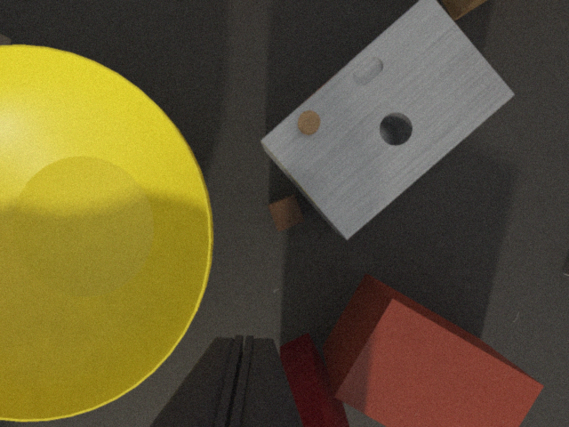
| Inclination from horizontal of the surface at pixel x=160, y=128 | 57 degrees |
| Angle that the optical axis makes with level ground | 87 degrees |
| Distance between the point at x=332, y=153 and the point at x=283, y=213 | 6 cm |
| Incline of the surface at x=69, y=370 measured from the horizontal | 56 degrees |
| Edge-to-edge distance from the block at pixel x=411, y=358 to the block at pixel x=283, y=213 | 6 cm |
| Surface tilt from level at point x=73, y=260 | 0 degrees |
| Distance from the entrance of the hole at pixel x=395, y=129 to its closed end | 3 cm |
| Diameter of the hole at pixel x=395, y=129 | 2 cm |
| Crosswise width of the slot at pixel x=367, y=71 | 1 cm |
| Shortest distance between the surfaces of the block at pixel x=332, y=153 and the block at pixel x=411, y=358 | 4 cm |
